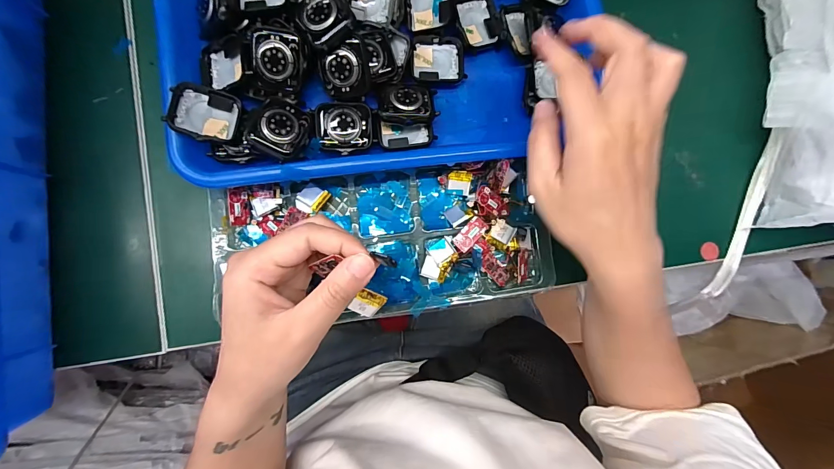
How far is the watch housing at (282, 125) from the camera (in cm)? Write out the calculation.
Endpoints: (245, 129), (310, 129)
True span ≈ 4.6 cm
Span in pixels = 310 - 245 = 65 px
Focal length ≈ 360 px
Depth = focal length * true span / span in pixels = 360 * 4.6 / 65 = 25.5 cm
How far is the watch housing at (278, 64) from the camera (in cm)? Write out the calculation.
Endpoints: (278, 27), (278, 93)
True span ≈ 4.5 cm
Span in pixels = 93 - 27 = 66 px
Depth = focal length * true span / span in pixels = 360 * 4.5 / 66 = 24.5 cm
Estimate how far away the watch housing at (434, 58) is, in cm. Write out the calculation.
Endpoints: (411, 58), (463, 59)
True span ≈ 4.1 cm
Span in pixels = sqrt((463 - 411)^2 + (59 - 58)^2) = 52 px
Depth = focal length * true span / span in pixels = 360 * 4.1 / 52 = 28.4 cm
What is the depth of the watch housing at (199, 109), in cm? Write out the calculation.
Endpoints: (169, 104), (239, 123)
True span ≈ 5.0 cm
Span in pixels = sqrt((239 - 169)^2 + (123 - 104)^2) = 73 px
Depth = focal length * true span / span in pixels = 360 * 5.0 / 73 = 24.7 cm
